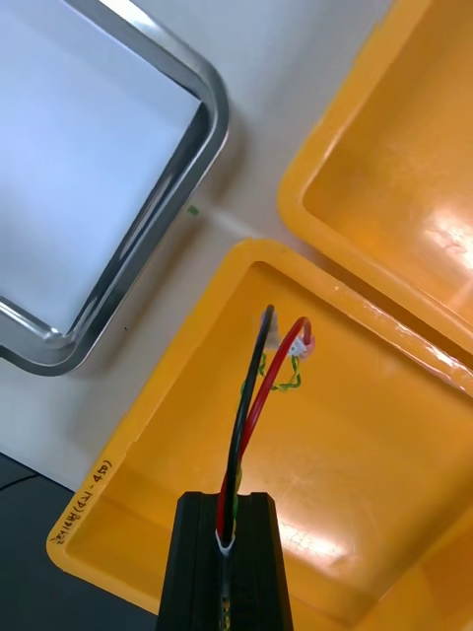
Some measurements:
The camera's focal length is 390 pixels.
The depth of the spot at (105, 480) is 11 inches.
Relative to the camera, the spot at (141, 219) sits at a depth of 12 inches.
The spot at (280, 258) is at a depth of 9 inches.
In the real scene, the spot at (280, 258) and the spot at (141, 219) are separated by 5 inches, point to point.
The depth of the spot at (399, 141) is 11 inches.
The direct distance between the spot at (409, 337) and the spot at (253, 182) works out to 6 inches.
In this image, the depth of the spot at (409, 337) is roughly 10 inches.
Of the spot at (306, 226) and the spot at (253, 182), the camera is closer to the spot at (306, 226).
